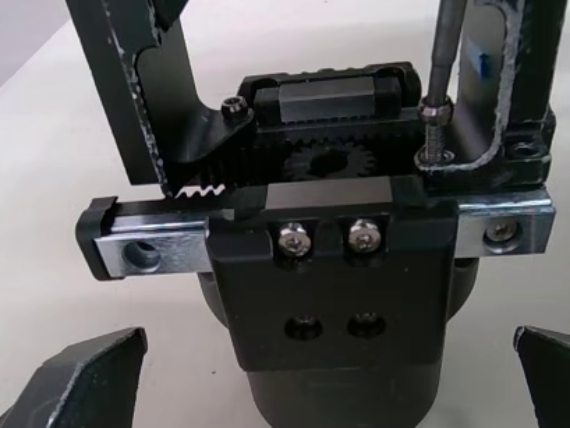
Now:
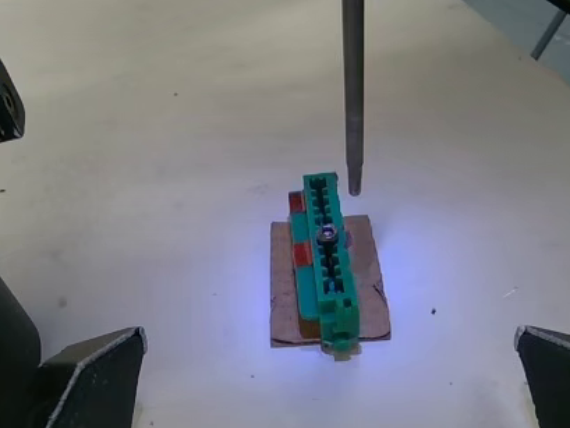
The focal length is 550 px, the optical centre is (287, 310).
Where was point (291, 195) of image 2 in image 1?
out of view
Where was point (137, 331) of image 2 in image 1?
on the gripper
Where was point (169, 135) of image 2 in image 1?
hidden
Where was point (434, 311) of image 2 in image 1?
out of view
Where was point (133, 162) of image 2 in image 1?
hidden
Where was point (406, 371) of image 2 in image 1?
out of view
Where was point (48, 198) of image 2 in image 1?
hidden
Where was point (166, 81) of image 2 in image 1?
hidden
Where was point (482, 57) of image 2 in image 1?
out of view
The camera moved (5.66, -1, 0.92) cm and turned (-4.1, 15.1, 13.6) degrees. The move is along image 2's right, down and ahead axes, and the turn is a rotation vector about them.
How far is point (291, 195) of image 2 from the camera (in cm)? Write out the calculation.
In image 1: out of view, so can't triangulate
Estimated depth ≈ 14.2 cm
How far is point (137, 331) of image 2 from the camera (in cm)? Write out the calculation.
In image 1: it moves with the camera, so can't triangulate
Estimated depth ≈ 10.8 cm
